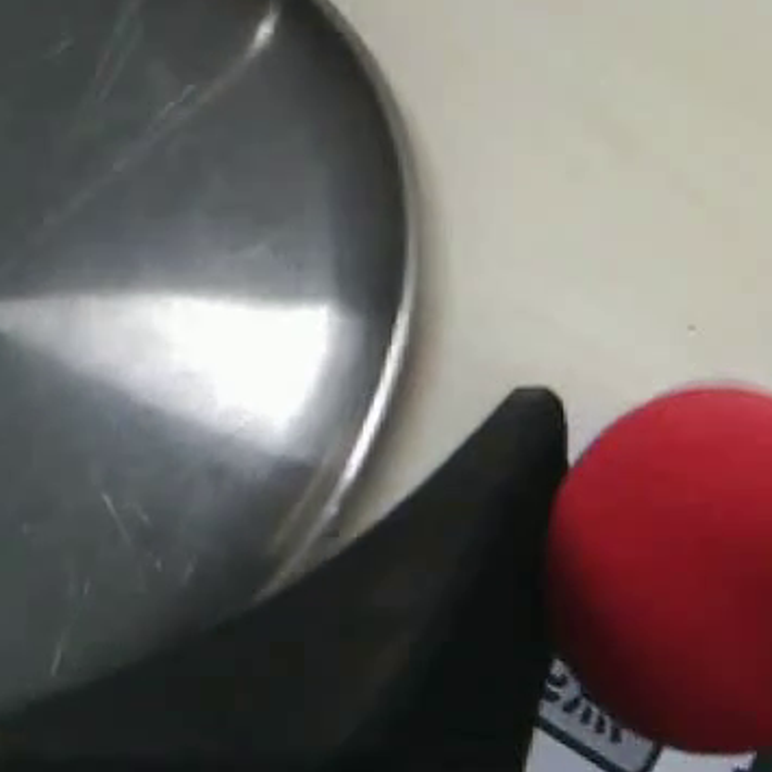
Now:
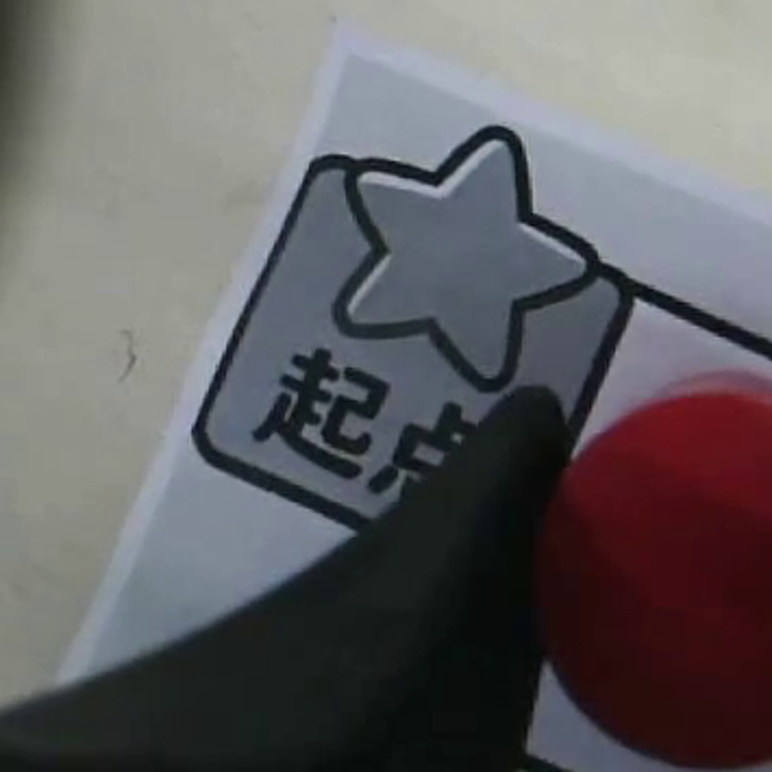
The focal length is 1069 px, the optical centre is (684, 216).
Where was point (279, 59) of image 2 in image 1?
hidden
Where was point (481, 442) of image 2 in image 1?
on the gripper
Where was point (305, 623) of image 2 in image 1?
on the gripper
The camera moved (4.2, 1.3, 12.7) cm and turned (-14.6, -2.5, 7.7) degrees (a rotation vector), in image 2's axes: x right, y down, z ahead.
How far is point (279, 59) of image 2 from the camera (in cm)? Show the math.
Match in image 1: hidden, so can't triangulate
Estimated depth ≈ 16.6 cm
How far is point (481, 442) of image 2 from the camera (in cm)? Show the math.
Match in image 1: it moves with the camera, so can't triangulate
Estimated depth ≈ 10.1 cm
